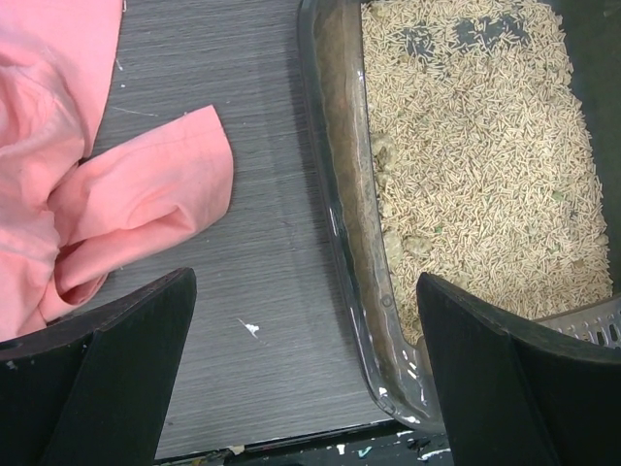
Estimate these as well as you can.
Camera distance of the spot at pixel (593, 16) in centimetres? A rough figure will do.
30 cm
Could you check which is nearer to the camera, the spot at pixel (172, 312) or the spot at pixel (309, 103)?
The spot at pixel (172, 312)
Judging by depth only, is the spot at pixel (339, 187) nearer to the viewer than the spot at pixel (582, 291)? Write 1 for yes and 0 for no.
1
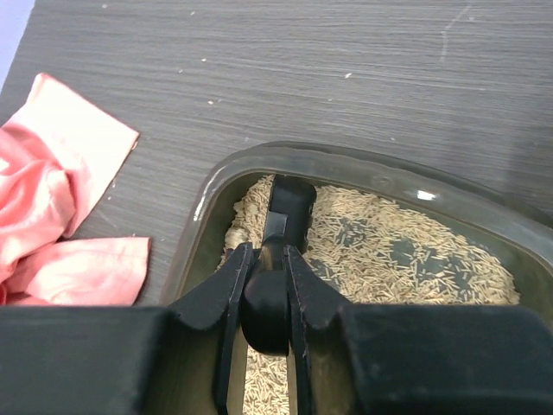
Camera distance of the spot at pixel (87, 64) in centimetres? A rough figure will do.
42 cm
Could you check which is nearer to the camera, the spot at pixel (256, 234) or the spot at pixel (106, 120)?
The spot at pixel (256, 234)
Judging by depth only, is the spot at pixel (293, 60) nearer to the viewer than the spot at pixel (492, 105)? Write 1 for yes and 0 for no.
0
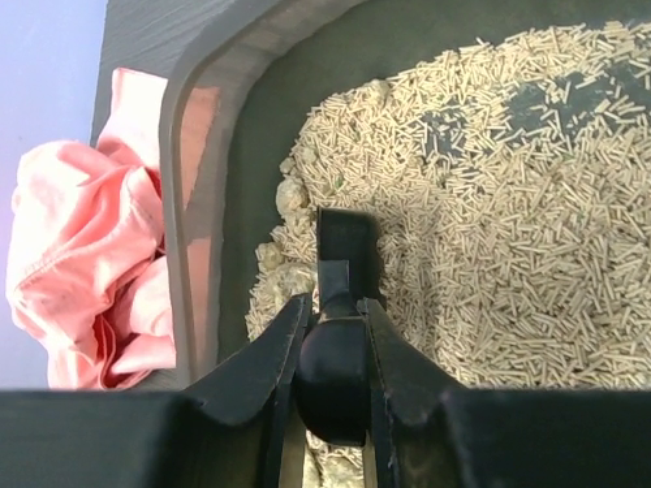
Camera distance of the spot at pixel (43, 60) in centimetres? A rough figure will do.
61 cm
Could you check which is nearer to the camera, the spot at pixel (189, 357) or the spot at pixel (287, 216)?
The spot at pixel (189, 357)
Judging by depth only, is the spot at pixel (96, 212) nearer to the viewer than the spot at pixel (14, 383)? Write 1 for yes and 0 for no.
1
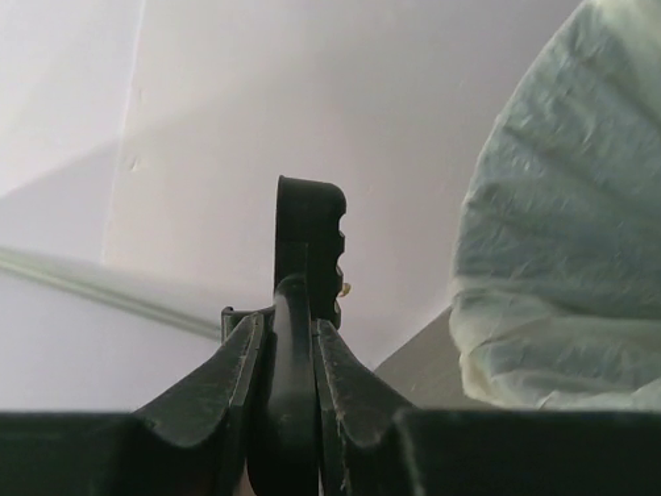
Camera distance of the spot at pixel (458, 317) in centimetres? A rough figure will do.
31 cm
Could you check which is nearer to the camera, the spot at pixel (526, 365) or the spot at pixel (245, 3)?
The spot at pixel (526, 365)
Judging by depth only, is the spot at pixel (433, 78) nearer to the viewer than the spot at pixel (283, 255)? Write 1 for yes and 0 for no.
0
